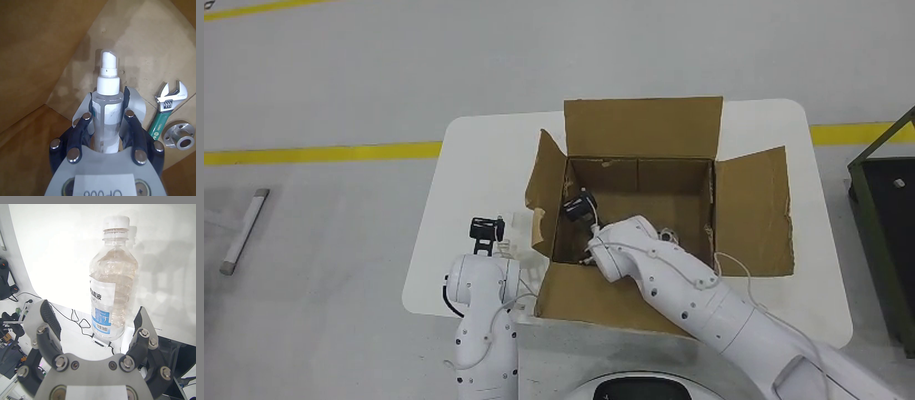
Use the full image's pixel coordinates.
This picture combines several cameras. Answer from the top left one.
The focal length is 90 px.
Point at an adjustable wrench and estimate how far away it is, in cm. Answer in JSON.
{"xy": [164, 111], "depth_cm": 13.3}
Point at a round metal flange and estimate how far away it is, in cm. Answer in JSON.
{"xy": [179, 137], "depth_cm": 13.2}
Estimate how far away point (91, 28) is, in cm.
10.9
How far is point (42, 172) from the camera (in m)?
0.082
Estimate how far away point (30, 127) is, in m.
0.106
